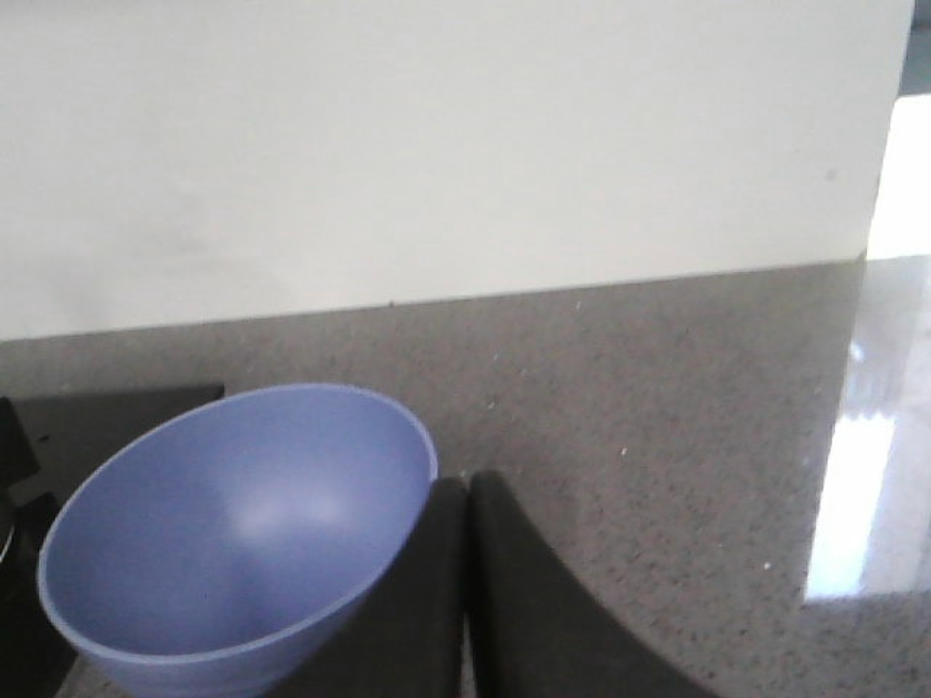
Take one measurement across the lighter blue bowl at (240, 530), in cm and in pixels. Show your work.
Actual size ≈ 15.0 cm
Edge pixels: (99, 665), (371, 393)
Apparent size = √((371 - 99)² + (665 - 393)²) = 385 px
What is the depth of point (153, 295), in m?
0.570
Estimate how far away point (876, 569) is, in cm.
30.7
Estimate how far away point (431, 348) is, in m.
0.506
